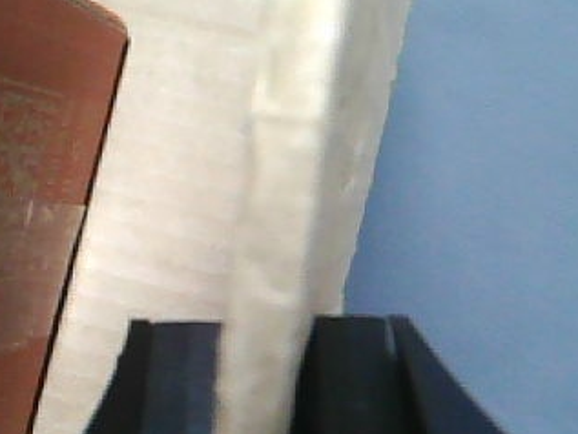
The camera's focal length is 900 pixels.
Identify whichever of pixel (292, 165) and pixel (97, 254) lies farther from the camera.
Pixel (97, 254)

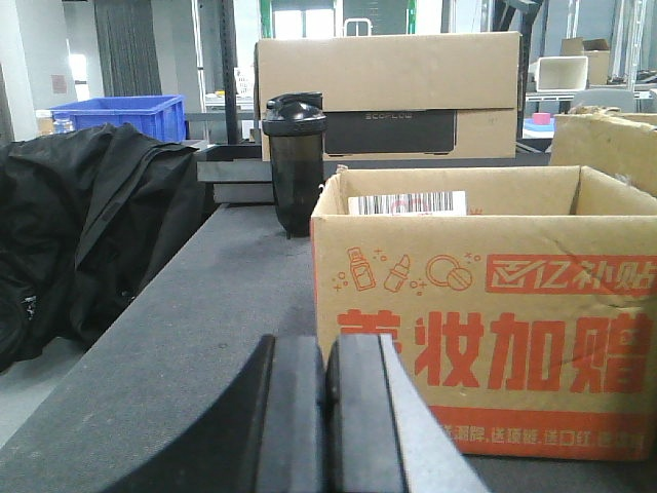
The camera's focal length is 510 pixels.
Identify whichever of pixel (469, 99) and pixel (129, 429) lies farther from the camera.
Pixel (469, 99)

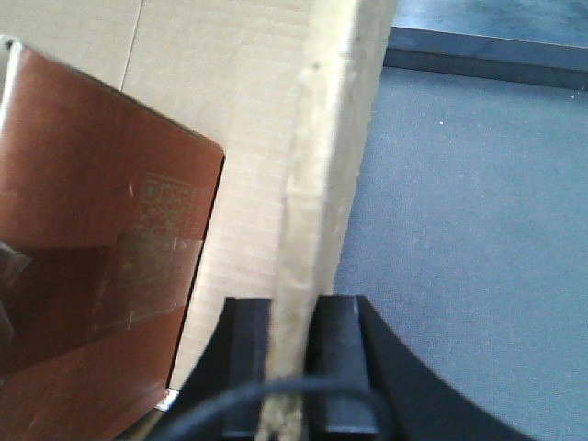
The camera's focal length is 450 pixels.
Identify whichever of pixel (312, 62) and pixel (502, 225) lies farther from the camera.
Pixel (502, 225)

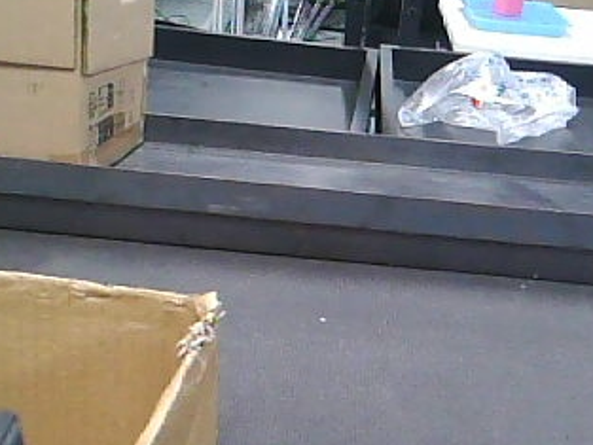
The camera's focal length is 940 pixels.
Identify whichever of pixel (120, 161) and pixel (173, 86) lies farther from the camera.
Pixel (173, 86)

